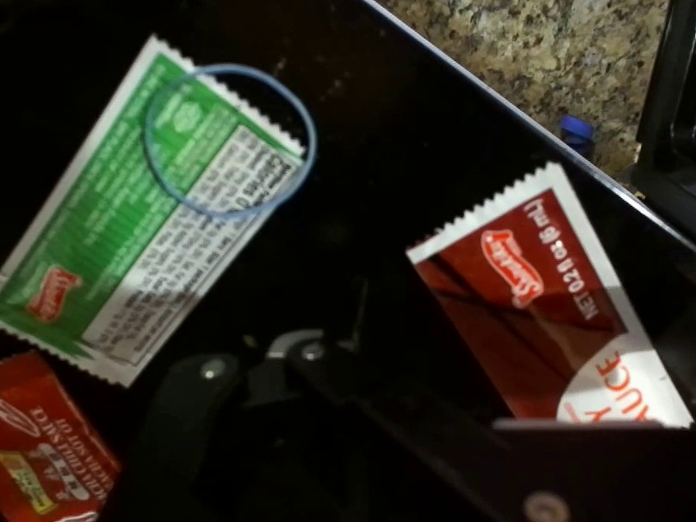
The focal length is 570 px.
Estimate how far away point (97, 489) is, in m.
0.178
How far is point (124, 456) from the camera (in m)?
0.177
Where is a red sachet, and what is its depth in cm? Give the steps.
Pixel: (514, 267)
Opposite edges: (481, 366), (624, 291)
Size in the image = sqrt((624 - 481)^2 + (366 - 291)^2) = 161 px
True size: about 4.5 cm
Depth = focal length * true size / size in the image = 570 * 4.5 / 161 = 15.9 cm
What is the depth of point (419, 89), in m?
0.135
